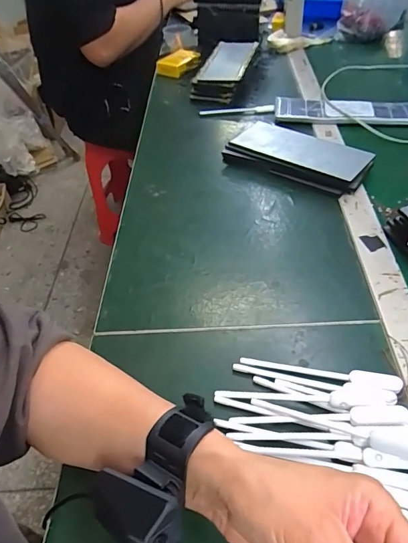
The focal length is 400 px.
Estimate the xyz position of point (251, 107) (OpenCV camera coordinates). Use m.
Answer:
(0.085, -0.289, 0.738)

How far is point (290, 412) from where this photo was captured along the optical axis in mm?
333

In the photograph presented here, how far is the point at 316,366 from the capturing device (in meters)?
0.372

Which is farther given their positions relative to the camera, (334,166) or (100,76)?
(100,76)

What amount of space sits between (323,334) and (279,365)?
6.2 centimetres

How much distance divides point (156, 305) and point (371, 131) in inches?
18.50

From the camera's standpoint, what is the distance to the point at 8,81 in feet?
6.198

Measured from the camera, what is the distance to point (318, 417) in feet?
1.065

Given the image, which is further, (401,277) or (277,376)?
(401,277)

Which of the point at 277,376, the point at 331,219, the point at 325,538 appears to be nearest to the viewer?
the point at 325,538

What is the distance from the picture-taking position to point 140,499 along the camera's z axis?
232 mm

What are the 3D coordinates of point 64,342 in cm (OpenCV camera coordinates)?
(-11.7, 6.1, 34.4)

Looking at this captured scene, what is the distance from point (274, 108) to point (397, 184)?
0.273m

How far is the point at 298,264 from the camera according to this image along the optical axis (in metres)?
0.469

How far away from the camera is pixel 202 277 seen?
0.472 metres

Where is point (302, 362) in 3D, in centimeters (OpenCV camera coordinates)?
(9.5, 8.7, 37.8)

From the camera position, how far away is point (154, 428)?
0.262 meters

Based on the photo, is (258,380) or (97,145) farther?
(97,145)

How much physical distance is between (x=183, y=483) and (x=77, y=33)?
1178mm

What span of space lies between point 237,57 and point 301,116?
237mm

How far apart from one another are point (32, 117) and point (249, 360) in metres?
1.971

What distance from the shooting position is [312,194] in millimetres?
566

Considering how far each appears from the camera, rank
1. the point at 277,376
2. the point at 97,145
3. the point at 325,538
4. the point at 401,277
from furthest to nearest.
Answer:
the point at 97,145 → the point at 401,277 → the point at 277,376 → the point at 325,538
